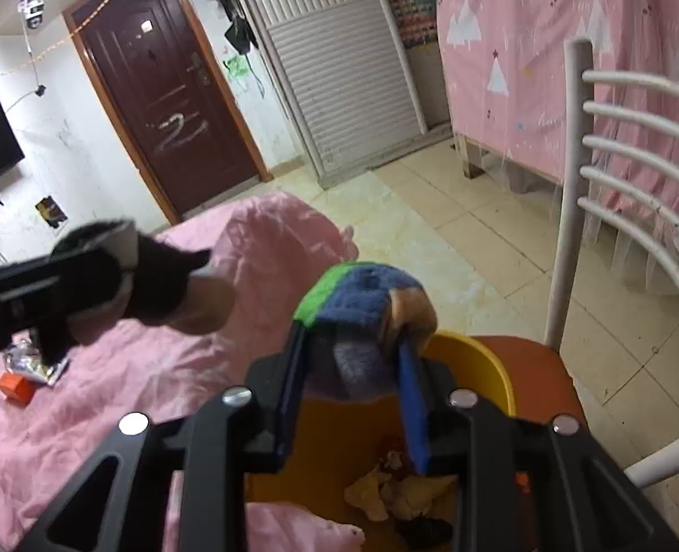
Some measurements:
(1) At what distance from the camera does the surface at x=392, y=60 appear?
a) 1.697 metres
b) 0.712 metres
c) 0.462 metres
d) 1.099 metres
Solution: a) 1.697 metres
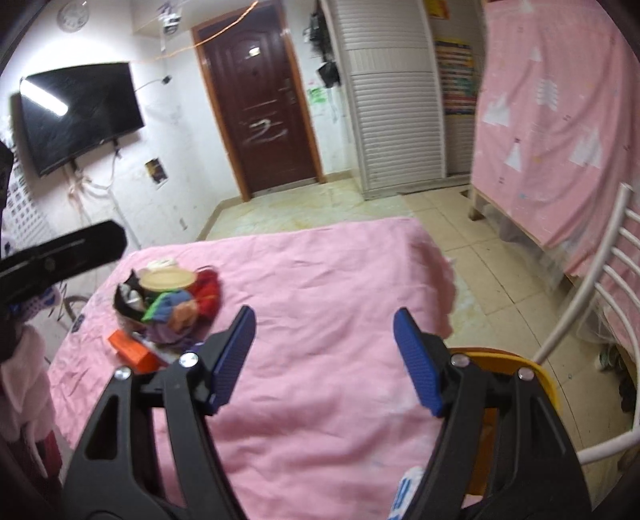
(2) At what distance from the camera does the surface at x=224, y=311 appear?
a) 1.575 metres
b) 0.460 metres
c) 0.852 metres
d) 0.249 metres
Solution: d) 0.249 metres
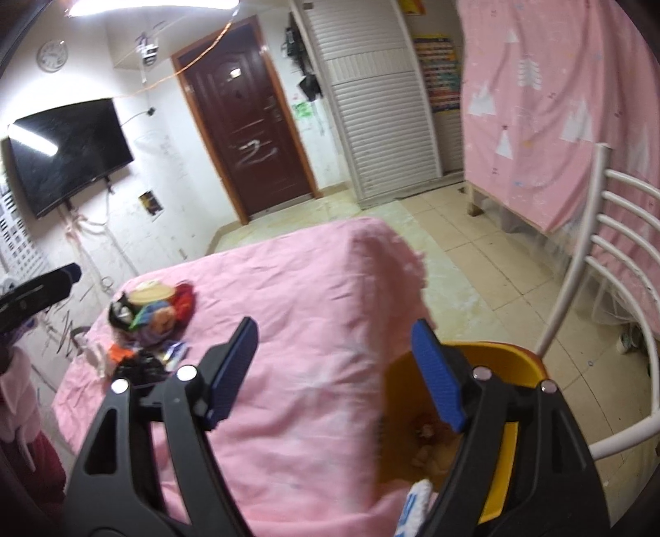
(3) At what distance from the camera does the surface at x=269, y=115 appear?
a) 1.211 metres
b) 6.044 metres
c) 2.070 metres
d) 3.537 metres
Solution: c) 2.070 metres
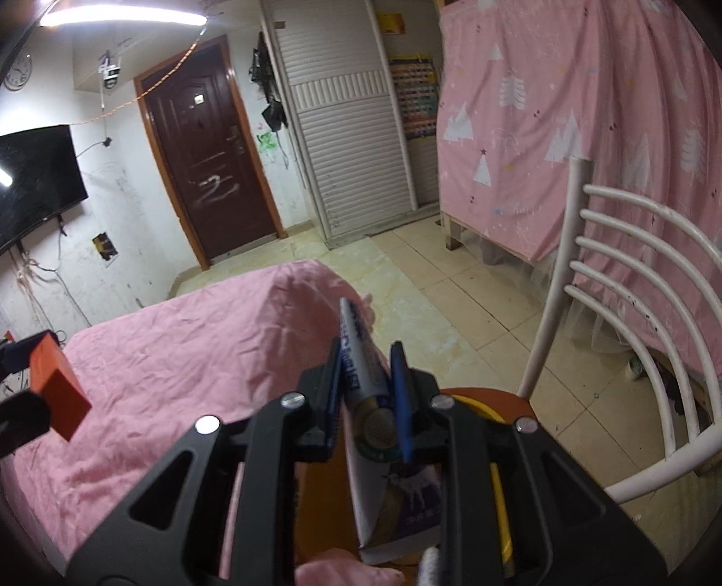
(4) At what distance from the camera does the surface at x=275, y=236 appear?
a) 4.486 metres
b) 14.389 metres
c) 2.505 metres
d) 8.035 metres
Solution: c) 2.505 metres
